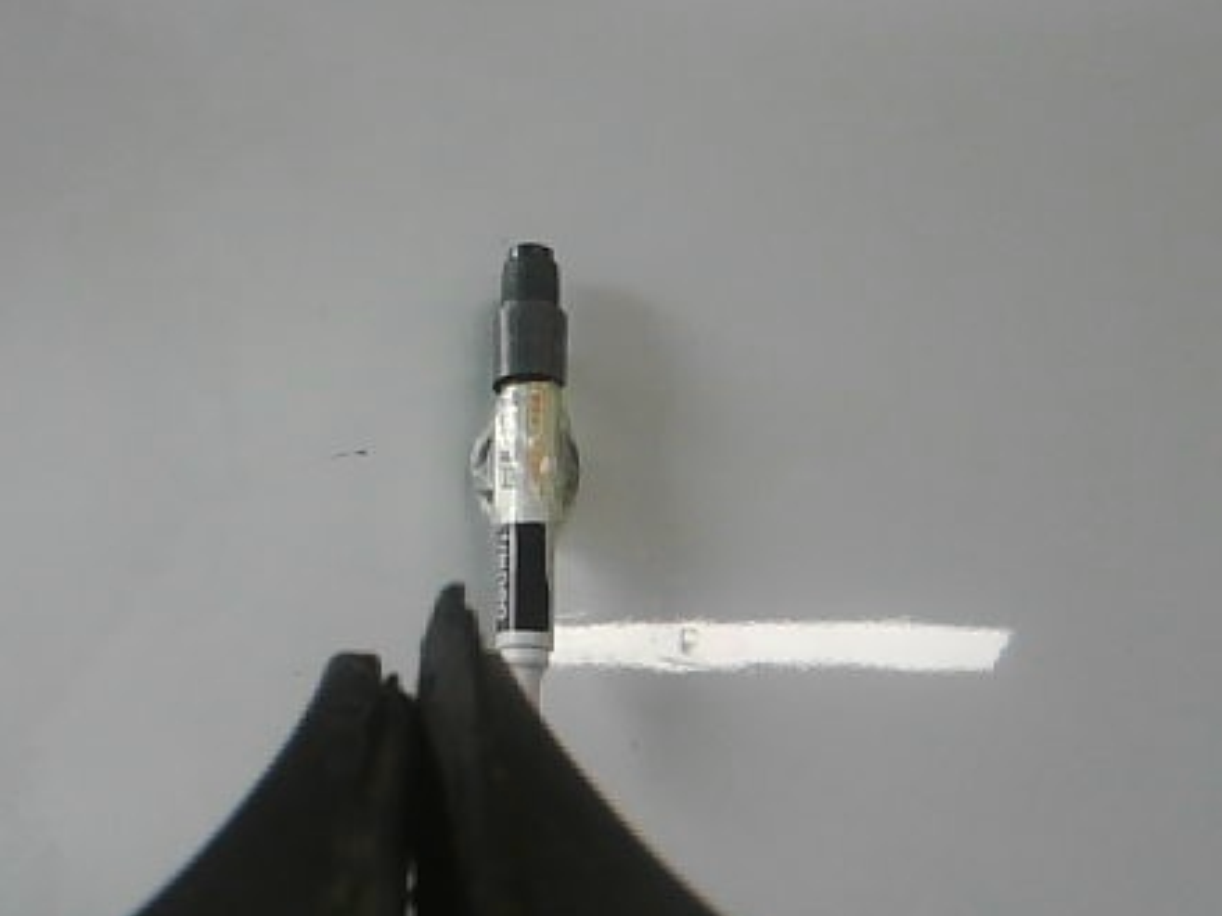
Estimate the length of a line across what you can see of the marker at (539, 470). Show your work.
Real size: about 3.1 cm
Endpoints: (471, 470), (580, 470)
Apparent size = 580 - 471 = 109 px
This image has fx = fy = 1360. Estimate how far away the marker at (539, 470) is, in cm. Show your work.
Depth = focal length * real size / apparent size = 1360 * 3.1 / 109 = 38.7 cm
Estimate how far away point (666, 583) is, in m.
0.377
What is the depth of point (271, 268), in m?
0.401
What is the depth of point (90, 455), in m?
0.389
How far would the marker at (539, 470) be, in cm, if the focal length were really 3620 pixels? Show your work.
Depth = focal length * real size / apparent size = 3620 * 3.1 / 109 = 103.0 cm
